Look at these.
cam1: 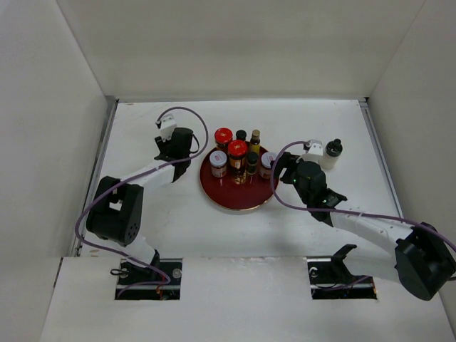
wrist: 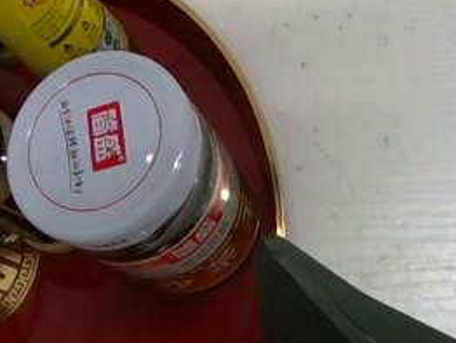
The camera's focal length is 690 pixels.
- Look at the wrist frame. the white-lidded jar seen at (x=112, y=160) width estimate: 0.058 metres
